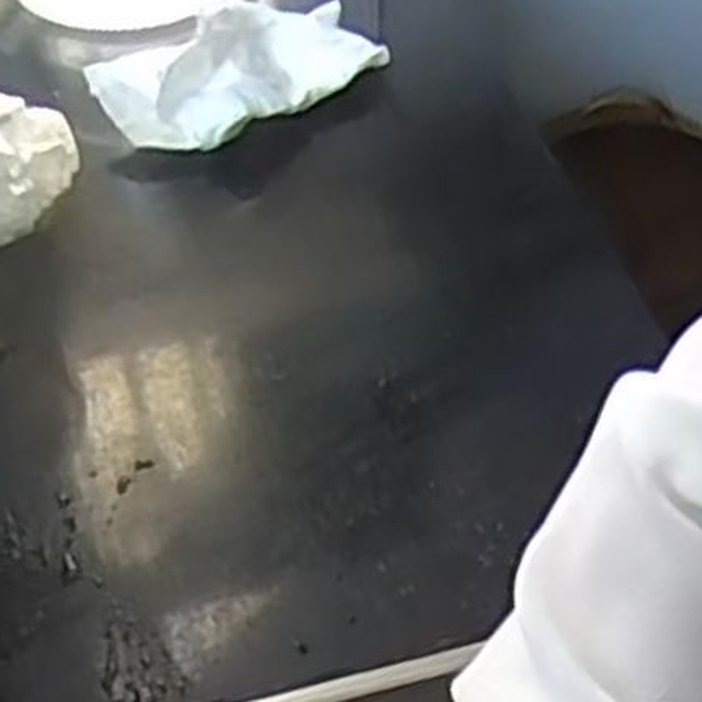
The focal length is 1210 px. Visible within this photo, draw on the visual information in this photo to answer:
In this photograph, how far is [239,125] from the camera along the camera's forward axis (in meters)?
0.658

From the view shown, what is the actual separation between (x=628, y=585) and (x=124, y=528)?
9.66 inches

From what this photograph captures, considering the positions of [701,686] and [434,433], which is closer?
[701,686]

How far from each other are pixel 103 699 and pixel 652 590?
22.3 cm

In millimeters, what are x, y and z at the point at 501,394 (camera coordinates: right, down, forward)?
(66, 19, 532)

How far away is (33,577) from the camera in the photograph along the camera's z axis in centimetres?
46.1

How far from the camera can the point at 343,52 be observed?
72.6 centimetres

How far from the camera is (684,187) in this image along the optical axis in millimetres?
1607

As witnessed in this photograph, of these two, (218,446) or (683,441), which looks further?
(218,446)

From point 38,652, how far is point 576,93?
51.41 inches

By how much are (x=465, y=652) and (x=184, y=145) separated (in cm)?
33.6

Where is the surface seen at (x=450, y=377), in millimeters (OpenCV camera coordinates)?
(44, 12, 537)

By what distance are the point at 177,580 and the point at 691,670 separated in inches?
9.06

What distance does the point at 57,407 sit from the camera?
655 mm

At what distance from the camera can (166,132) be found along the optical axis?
66.3 cm

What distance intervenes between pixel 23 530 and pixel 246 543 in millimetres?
87

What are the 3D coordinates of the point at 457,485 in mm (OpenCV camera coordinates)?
(44, 55, 494)

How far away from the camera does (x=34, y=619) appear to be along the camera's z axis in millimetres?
449

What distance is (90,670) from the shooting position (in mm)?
435

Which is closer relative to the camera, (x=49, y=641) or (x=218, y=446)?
(x=49, y=641)

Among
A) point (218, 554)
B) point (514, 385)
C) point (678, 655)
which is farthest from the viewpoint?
point (514, 385)

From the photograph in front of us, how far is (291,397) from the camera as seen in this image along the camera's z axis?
530 mm

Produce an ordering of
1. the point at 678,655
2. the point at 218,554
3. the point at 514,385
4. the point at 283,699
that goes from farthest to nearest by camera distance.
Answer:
the point at 514,385, the point at 218,554, the point at 283,699, the point at 678,655
